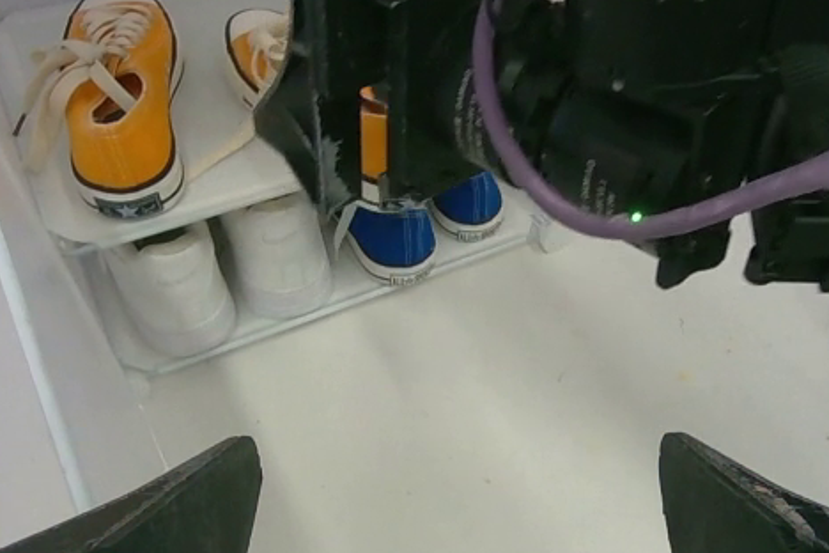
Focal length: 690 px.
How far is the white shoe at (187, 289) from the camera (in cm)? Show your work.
Actual size ≈ 7.6 cm
Edges: (127, 310), (222, 278)
Size in pixels = sqrt((222 - 127)^2 + (310 - 278)^2) = 100 px
Depth = focal length * actual size / size in pixels = 690 * 7.6 / 100 = 52.4 cm
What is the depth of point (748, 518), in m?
0.10
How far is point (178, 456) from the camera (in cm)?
52.5
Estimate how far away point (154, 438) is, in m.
0.53
